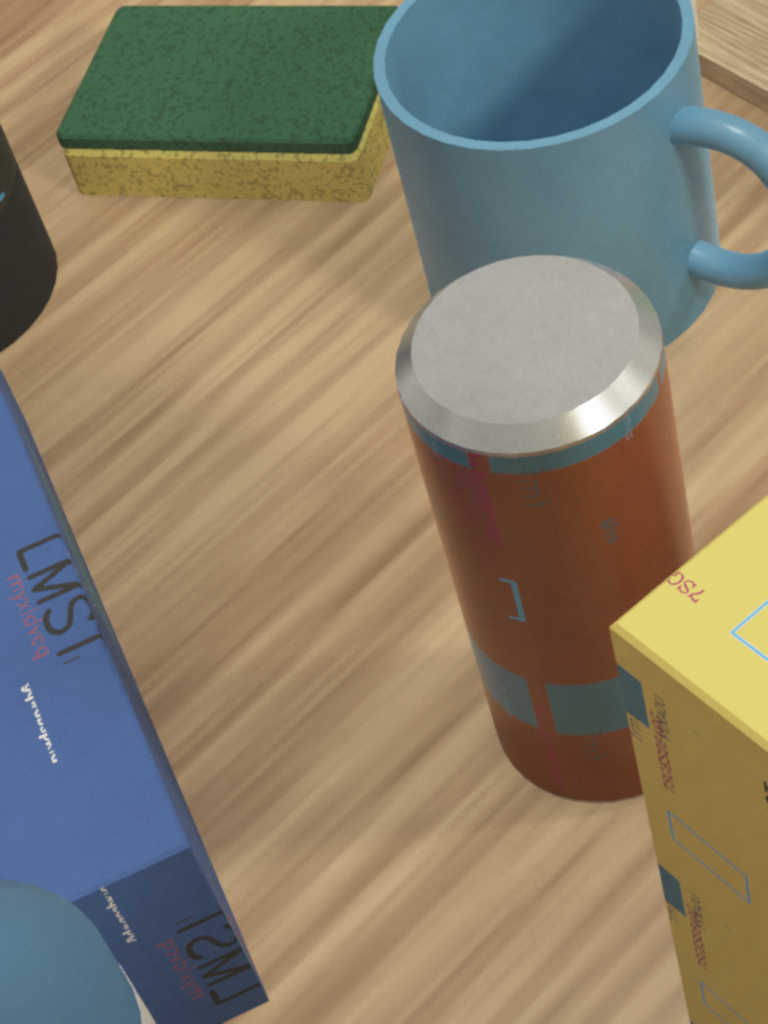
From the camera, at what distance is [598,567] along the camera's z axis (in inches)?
17.36

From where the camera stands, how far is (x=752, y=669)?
0.269 metres

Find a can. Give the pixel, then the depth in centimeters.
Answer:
(549, 496), 42.2 centimeters

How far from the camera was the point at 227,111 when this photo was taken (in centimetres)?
66.0

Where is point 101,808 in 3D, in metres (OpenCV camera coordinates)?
(-0.059, 0.062, 0.454)

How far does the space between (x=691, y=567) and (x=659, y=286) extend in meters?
0.311

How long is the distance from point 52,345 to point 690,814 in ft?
1.275

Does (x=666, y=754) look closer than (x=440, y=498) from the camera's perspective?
Yes

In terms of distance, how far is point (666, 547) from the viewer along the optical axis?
45.1 cm

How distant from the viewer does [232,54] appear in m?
0.678

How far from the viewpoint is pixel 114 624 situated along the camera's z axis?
576 millimetres

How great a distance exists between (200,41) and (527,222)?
177 millimetres

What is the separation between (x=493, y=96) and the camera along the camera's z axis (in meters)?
0.621

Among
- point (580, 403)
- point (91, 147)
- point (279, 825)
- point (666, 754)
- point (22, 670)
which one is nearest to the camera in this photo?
point (666, 754)

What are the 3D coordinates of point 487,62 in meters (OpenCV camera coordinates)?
(0.029, -0.126, 0.612)

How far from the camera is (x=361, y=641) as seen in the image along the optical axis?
0.556 meters

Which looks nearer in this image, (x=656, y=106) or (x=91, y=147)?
(x=656, y=106)

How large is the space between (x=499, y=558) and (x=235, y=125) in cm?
25.8
